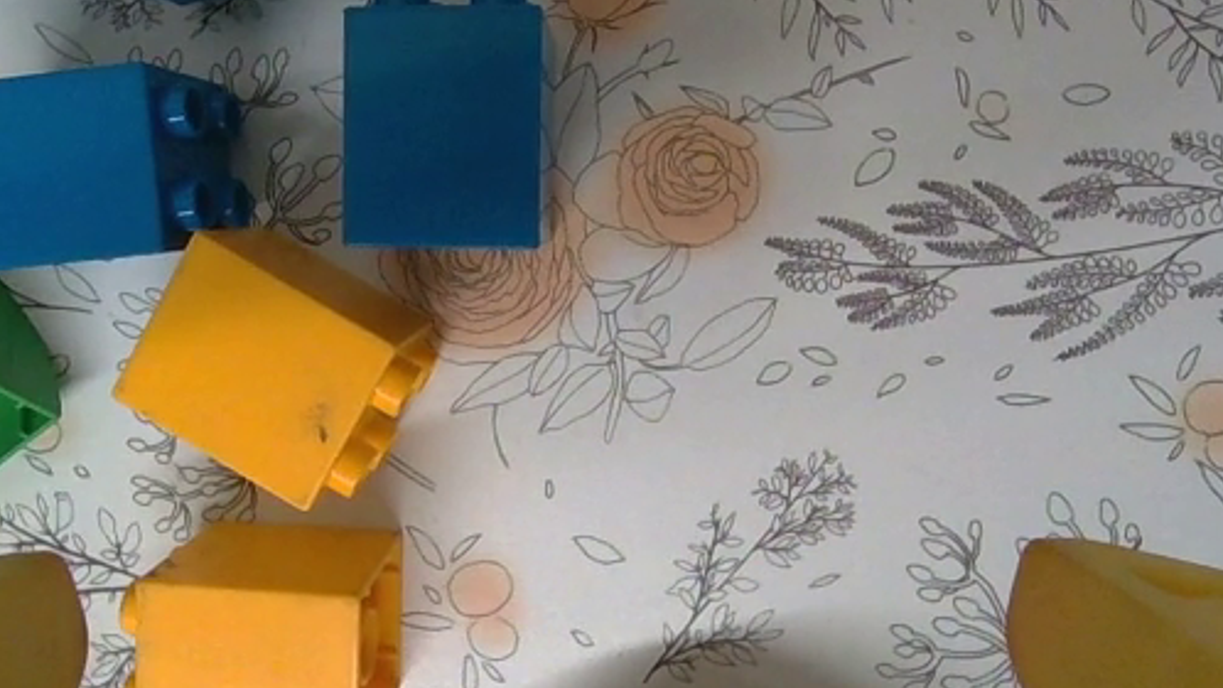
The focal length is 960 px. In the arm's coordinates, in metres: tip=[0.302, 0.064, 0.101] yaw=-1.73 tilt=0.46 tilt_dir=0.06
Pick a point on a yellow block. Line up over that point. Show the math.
Yellow block: pixel (264, 649)
Going straight down, the gripper lands at: (591, 421)
Error right in the image ≈ -0.053 m
Error up in the image ≈ -0.032 m
Image right, in the arm's axes = (cos(yaw), sin(yaw)) = (cos(-1.73), sin(-1.73)) = (-0.159, -0.987)
Image up, in the arm's axes = (-sin(yaw), cos(yaw)) = (0.987, -0.159)
Move = error right * image right + error up * image up = -0.053 * (-0.159, -0.987) + (-0.032) * (0.987, -0.159) = (-0.023, 0.057) m
New position = tip + move = (0.302, 0.064) + (-0.023, 0.057) = (0.279, 0.121) m
Distance to move = sqrt((-0.023)^2 + 0.057^2) = 0.061 m
Already lined up (within 0.02 m)? 0.061 >= 0.02, so no
